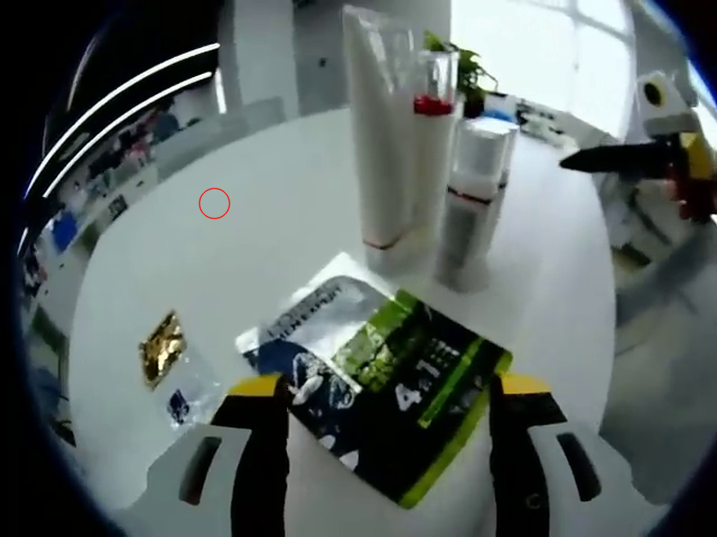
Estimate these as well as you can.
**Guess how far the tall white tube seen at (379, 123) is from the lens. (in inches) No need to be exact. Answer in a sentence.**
I'd say 4 inches.

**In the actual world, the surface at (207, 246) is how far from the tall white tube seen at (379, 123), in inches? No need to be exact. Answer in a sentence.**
The distance is about 10 inches.

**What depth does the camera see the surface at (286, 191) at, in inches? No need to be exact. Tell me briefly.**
About 12 inches from the camera.

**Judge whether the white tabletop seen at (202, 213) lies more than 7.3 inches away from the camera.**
yes

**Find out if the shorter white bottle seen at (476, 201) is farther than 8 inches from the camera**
no

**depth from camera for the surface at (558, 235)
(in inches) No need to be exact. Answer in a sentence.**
It's about 9 inches away.

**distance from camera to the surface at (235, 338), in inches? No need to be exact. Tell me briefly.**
About 6 inches from the camera.

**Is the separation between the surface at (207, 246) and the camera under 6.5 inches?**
no

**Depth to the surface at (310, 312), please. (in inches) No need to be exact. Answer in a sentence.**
The depth is 6 inches.

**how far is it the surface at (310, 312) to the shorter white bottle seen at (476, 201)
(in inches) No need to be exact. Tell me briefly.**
About 5 inches apart.

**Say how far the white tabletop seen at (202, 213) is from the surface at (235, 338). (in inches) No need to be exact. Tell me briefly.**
Looks like 11 inches.

